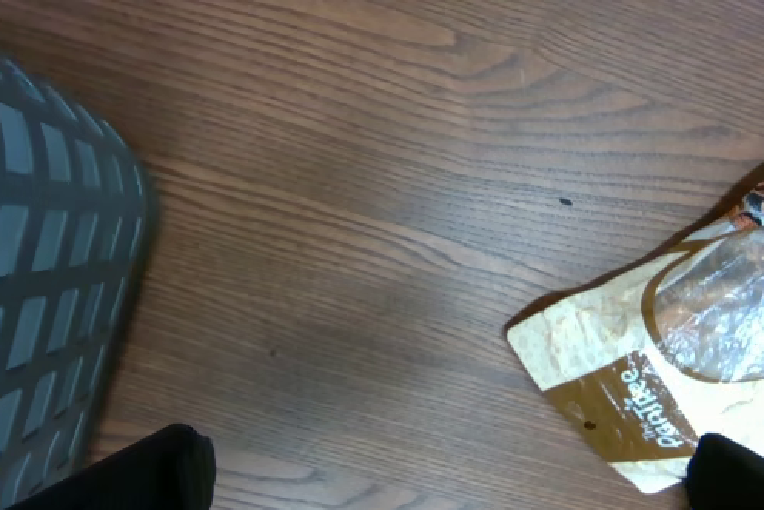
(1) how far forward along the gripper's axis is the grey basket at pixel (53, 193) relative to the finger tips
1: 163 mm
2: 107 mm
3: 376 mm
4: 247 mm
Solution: 2
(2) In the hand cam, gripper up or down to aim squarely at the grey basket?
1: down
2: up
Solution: 2
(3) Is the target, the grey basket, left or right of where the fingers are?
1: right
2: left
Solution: 2
